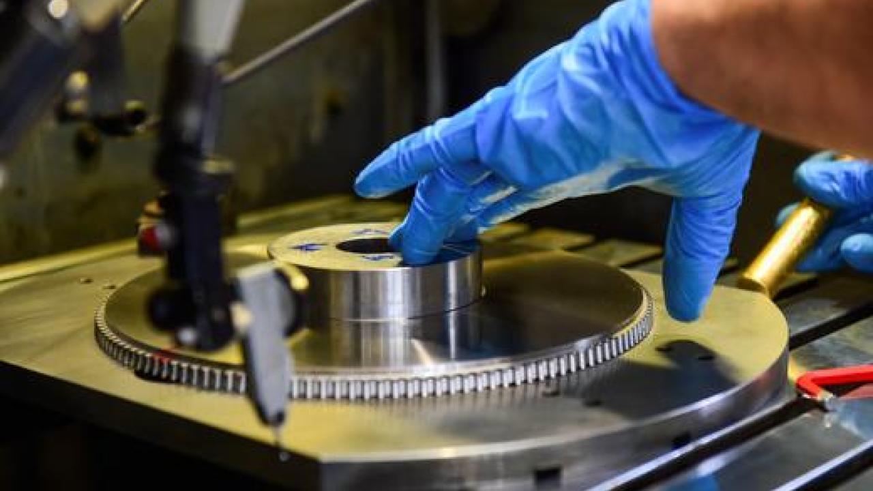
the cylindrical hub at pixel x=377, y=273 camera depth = 99 centimeters
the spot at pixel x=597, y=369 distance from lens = 97 centimeters
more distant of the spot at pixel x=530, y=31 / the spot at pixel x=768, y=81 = The spot at pixel x=530, y=31
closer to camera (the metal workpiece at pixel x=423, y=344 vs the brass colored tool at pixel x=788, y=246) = The metal workpiece
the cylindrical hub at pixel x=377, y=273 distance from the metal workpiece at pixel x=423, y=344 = 5 centimeters
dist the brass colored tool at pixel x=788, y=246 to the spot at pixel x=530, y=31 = 31 centimeters
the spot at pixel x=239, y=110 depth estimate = 137 centimeters
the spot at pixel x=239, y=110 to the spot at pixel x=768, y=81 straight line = 55 centimeters
